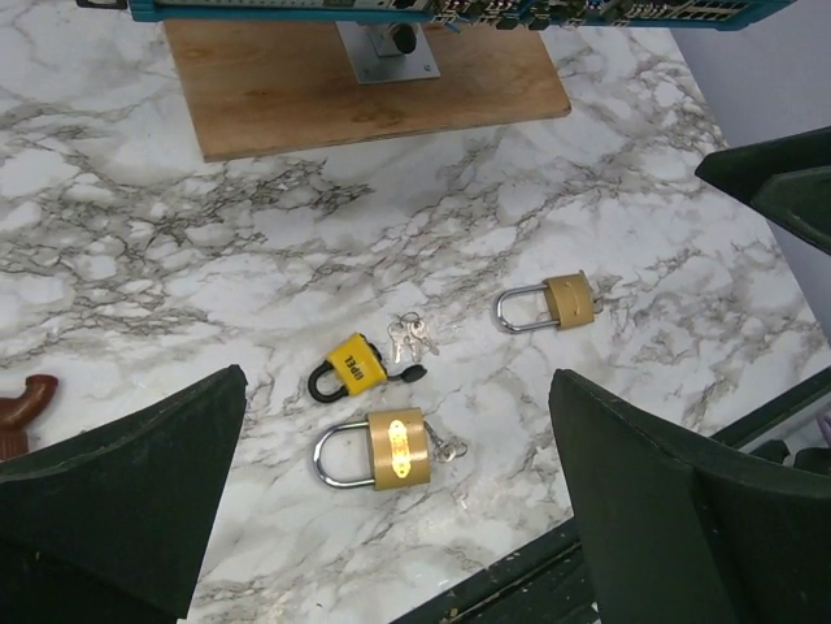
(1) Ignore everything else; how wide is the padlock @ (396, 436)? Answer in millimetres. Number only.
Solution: 58
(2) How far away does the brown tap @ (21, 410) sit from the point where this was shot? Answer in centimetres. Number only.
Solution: 35.6
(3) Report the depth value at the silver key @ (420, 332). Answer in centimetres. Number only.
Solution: 49.7
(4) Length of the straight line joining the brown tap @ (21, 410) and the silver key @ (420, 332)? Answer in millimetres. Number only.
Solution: 320
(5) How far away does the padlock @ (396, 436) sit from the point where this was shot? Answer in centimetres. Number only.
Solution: 44.5
